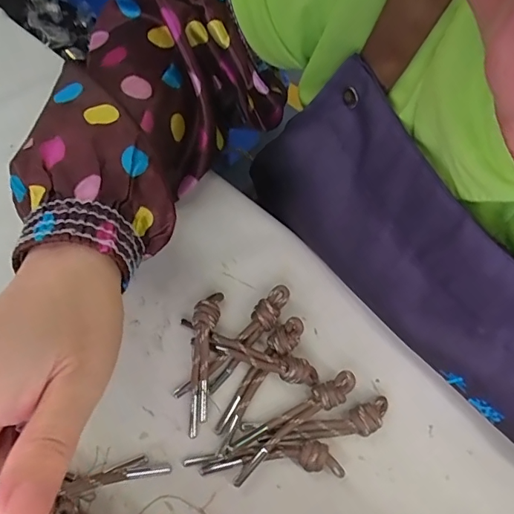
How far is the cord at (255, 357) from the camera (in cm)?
28.3
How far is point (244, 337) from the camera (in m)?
0.276
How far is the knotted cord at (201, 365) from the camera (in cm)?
28.3
